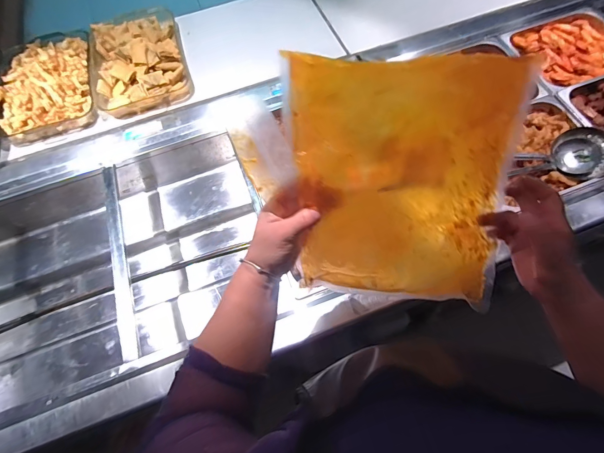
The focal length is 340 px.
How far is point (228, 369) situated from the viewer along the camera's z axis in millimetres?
390

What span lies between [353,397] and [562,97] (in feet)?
3.141

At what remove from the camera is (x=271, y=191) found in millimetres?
411

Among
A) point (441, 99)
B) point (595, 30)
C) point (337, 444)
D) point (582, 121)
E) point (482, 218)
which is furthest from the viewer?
point (595, 30)

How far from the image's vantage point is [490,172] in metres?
0.395

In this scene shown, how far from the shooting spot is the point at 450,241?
1.342ft

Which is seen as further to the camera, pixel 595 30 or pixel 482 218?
pixel 595 30

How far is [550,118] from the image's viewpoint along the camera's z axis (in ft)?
2.712

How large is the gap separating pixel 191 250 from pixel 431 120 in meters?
0.807

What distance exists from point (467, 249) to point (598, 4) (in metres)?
1.140

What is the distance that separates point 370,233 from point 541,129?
0.689 metres

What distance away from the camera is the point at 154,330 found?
863 mm

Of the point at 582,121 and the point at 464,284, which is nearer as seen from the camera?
the point at 464,284

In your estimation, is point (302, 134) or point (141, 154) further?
point (141, 154)

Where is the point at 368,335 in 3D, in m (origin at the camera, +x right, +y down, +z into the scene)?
(0.222, 0.359, 1.107)

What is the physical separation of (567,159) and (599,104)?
217 millimetres

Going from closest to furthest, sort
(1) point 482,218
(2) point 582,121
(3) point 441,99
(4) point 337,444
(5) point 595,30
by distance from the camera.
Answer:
(4) point 337,444 → (3) point 441,99 → (1) point 482,218 → (2) point 582,121 → (5) point 595,30

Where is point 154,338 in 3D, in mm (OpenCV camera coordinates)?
(-369, 279, 855)

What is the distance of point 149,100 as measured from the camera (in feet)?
2.897

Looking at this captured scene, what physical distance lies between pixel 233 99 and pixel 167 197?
1.086ft

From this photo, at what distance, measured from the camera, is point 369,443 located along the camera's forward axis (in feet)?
0.726

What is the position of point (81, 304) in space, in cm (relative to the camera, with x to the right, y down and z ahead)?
(-58.9, 20.7, 91.9)

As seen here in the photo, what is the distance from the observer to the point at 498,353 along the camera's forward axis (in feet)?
3.488
